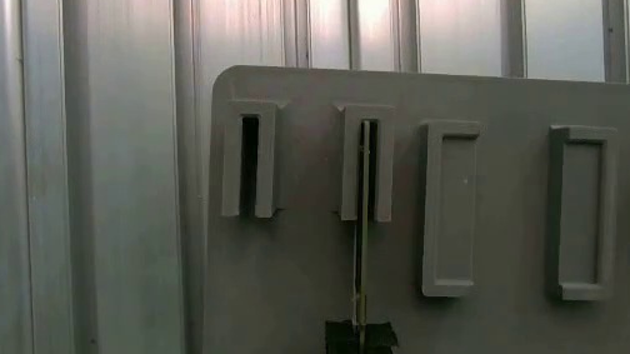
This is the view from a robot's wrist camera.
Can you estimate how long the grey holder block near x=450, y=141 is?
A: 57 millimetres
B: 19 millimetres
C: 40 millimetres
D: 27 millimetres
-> A
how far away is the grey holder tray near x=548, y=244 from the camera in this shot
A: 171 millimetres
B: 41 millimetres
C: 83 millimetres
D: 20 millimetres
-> A
